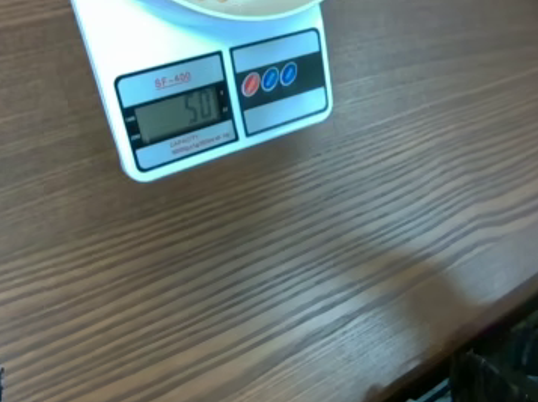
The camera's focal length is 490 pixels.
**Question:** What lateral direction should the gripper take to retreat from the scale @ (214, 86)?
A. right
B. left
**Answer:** A. right

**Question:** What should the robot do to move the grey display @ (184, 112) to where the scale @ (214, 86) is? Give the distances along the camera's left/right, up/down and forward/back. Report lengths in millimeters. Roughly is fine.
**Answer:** Right: 17 mm / up: 16 mm / forward: 5 mm

